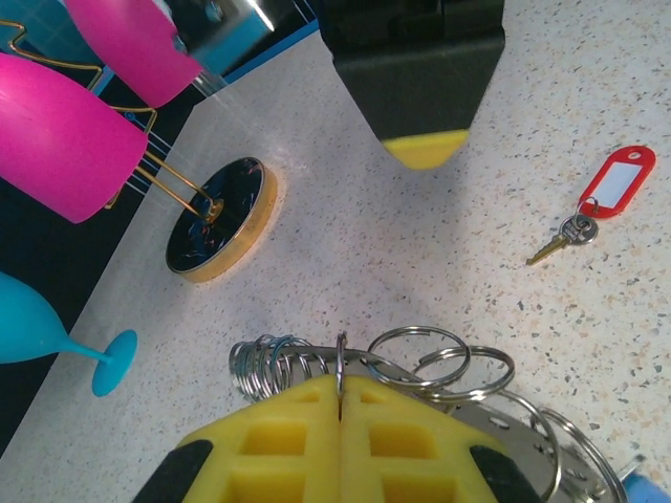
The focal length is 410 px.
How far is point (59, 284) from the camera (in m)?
0.577
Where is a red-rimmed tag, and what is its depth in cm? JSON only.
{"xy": [621, 177], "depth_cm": 21.4}
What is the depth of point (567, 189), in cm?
23.1
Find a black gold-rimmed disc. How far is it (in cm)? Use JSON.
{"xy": [203, 248], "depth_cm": 41.8}
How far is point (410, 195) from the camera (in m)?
0.308
